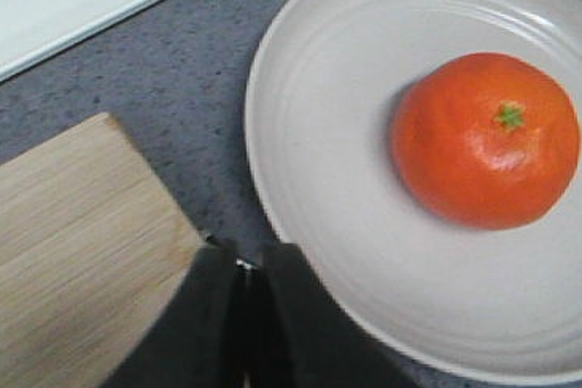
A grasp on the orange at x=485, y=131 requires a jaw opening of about 72 mm.
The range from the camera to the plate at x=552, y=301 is 325 mm.
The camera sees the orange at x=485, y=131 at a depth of 294 mm.
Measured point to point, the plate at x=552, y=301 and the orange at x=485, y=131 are 86 mm apart.
